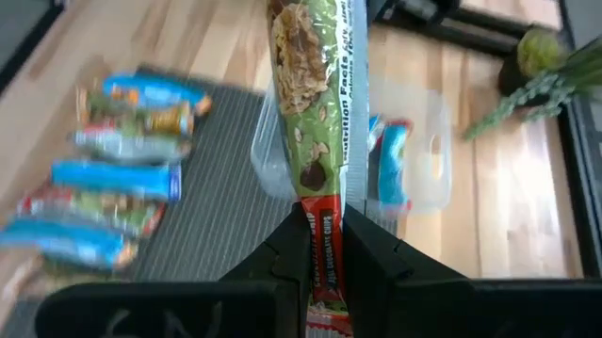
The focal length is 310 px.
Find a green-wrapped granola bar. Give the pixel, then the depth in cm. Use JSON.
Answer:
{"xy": [316, 84], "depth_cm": 8.2}

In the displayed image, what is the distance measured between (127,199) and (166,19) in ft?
0.881

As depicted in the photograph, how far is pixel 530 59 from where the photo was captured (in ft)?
1.337

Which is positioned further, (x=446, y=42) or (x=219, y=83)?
(x=446, y=42)

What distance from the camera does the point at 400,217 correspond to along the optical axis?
1.201 ft

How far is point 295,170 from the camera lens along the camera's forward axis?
0.286 ft

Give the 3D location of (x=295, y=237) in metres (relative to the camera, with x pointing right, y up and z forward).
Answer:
(-0.001, -0.017, 0.076)

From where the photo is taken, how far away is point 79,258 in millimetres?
287

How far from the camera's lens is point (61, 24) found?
0.399m

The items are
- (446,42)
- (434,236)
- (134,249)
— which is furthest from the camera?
(446,42)

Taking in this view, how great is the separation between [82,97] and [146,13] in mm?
169

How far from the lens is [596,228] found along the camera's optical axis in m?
0.384

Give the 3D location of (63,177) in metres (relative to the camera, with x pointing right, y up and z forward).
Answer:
(-0.238, -0.009, 0.303)

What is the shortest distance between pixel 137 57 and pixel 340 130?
0.406 meters

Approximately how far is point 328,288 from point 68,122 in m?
0.390

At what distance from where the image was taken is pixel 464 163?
40.7 centimetres

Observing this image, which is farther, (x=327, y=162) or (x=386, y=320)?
(x=327, y=162)

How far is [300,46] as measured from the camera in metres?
0.080
